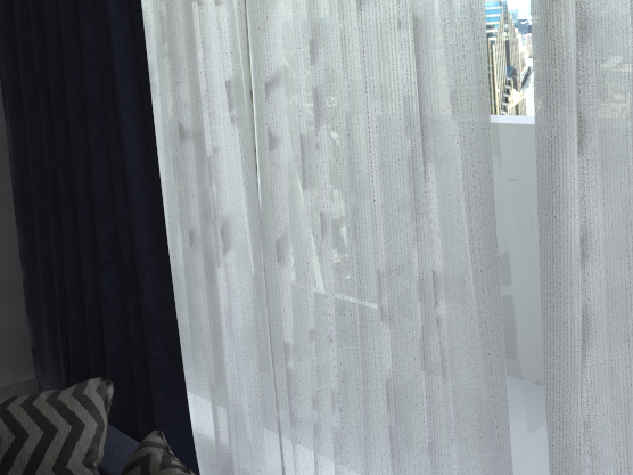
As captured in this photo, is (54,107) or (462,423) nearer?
(462,423)

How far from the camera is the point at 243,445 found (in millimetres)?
3751

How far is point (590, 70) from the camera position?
78.9 inches

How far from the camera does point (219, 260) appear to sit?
3637 mm

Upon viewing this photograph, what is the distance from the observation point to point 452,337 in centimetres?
264

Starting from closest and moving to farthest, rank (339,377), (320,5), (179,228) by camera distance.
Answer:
(320,5)
(339,377)
(179,228)

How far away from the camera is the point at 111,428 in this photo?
3389mm

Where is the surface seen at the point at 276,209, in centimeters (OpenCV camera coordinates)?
(-13, -9, 318)

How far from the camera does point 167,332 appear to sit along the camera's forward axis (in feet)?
13.1

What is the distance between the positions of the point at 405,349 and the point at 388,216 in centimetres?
38

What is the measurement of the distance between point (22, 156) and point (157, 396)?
60.6 inches

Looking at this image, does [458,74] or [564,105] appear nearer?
[564,105]

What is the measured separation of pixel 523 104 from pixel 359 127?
0.57m

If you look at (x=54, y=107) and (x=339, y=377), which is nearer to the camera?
(x=339, y=377)

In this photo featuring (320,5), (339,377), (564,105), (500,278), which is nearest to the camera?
(564,105)

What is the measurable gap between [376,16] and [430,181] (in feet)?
1.59

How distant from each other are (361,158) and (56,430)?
116 centimetres

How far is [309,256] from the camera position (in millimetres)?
3153

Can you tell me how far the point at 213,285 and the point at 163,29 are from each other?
0.96 m

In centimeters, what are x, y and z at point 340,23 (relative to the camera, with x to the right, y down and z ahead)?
(7, -60, 281)

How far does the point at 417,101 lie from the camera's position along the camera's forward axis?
2633 mm

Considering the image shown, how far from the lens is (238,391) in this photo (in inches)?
146

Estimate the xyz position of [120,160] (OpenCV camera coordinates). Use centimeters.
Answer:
(-77, -31, 405)
